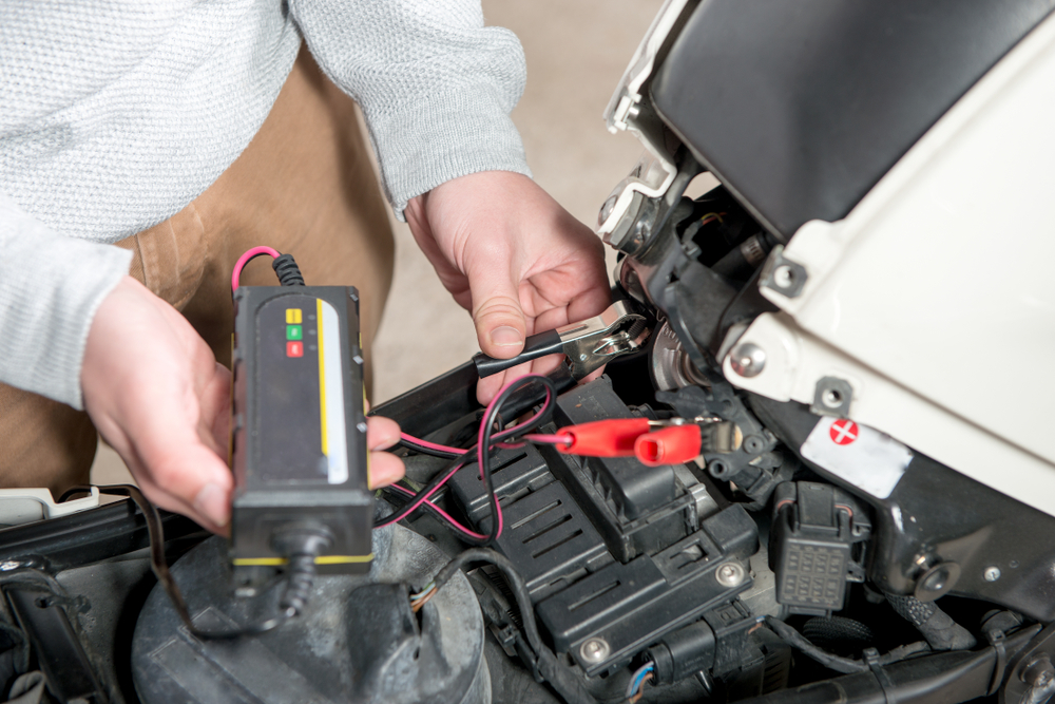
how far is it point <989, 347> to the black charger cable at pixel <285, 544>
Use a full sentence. A straight line from point <989, 347> to the black charger cable at pixel <285, 544> would be 36.8 cm long.
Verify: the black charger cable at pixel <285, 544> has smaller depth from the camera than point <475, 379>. yes
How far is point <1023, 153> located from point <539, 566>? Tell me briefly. The estimated distance from point <539, 566> to point <1023, 153> is 33.8 cm.
